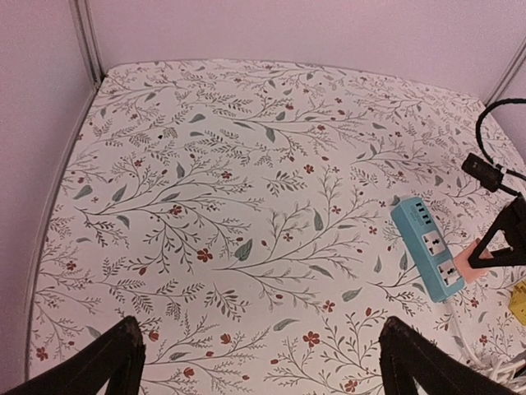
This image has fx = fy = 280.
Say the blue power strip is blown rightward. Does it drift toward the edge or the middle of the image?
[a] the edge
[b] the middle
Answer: a
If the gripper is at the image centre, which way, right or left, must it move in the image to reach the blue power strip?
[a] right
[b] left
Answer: a
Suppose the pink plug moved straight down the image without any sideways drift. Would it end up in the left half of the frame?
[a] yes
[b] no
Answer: b
